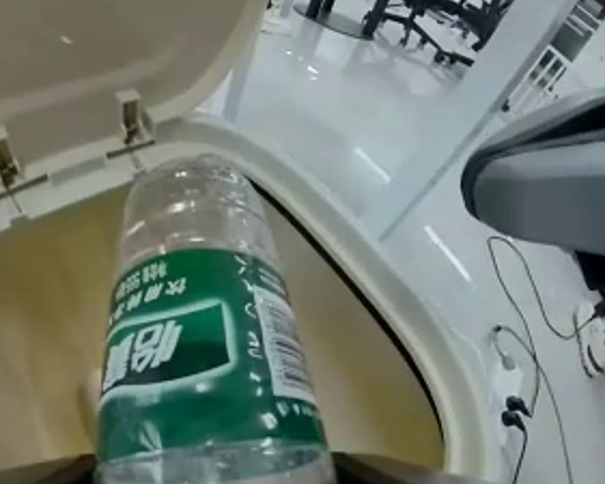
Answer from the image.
What depth would a depth sensor at the camera report for the point at (306, 63)? Use inches. Return JSON.
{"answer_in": 53.8}
Tell me how far into the scene the point at (397, 76) sits, measured from the camera. Use inches. Return JSON.
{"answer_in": 67.2}
Let me know whether the point at (332, 104) is farther from the camera than 20 inches. Return JSON.
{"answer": true}
Can you estimate how far the point at (306, 63) is from the point at (332, 104)? Use inches. Return JSON.
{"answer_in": 13.0}
Find the distance between the point at (427, 229) and the camera. Use inches. Return JSON.
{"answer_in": 35.6}
Depth reading at the point at (373, 76)? Use inches. Return JSON.
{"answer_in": 61.4}
